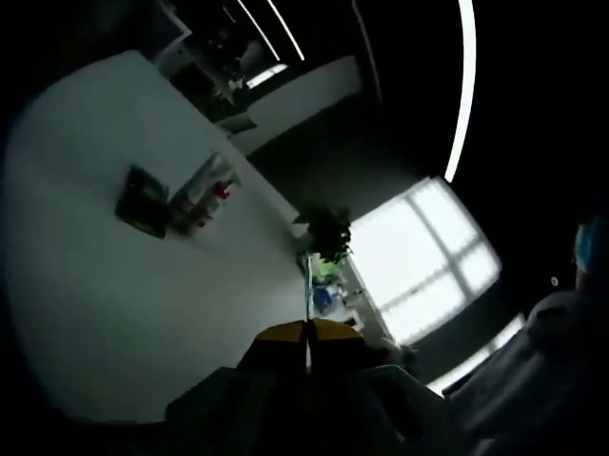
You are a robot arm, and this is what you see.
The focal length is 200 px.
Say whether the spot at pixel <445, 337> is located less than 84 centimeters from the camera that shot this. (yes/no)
No.
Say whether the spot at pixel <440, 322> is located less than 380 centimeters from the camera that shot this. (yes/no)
Yes.
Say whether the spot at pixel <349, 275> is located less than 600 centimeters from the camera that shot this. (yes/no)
Yes.
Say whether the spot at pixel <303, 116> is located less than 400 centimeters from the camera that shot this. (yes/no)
Yes.
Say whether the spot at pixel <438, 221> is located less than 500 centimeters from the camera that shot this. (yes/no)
Yes.
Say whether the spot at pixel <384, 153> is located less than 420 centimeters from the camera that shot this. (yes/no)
Yes.
